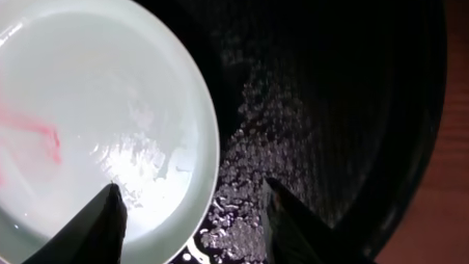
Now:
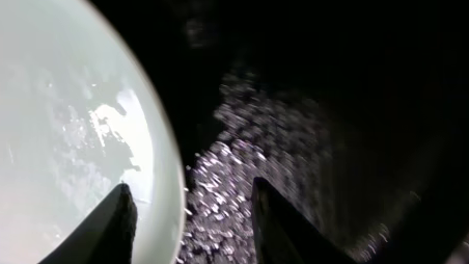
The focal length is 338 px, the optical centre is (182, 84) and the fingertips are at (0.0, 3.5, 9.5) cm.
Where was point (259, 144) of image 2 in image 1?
[266, 131]
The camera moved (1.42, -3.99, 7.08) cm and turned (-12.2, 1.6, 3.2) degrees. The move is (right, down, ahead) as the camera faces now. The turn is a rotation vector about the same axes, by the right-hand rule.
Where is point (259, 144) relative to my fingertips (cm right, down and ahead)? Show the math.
In image 1: (266, 131)
Lens distortion: small
Without the rotation = (266, 131) rotated by (12.2, -1.6, -3.2) degrees = (256, 54)
Shift in y = 54 - 144 = -90 px
Pixels from centre = 54 - 84 = -30 px
Depth = (focal length * move down - pixels from centre * move ahead) / shift = (338 * (-3.99) - (-30) * 7.08) / (-90) = (-1348.62 - (-212.4)) / (-90) = -1136.22 / (-90) = 12.6 cm
Right of the camera = (x - centre x) * depth / focal length = (259 - 182) * 12.6 / 338 = 2.9 cm
Down from the camera = (y - centre y) * depth / focal length = (144 - 84) * 12.6 / 338 = 2.2 cm
From the fingertips = (right, down, depth) - fingertips = (2.9, 2.2, 12.6) - (0.0, 3.5, 9.5) = (2.9, -1.3, 3.1) cm
Would the fingertips close on that exact spot? no
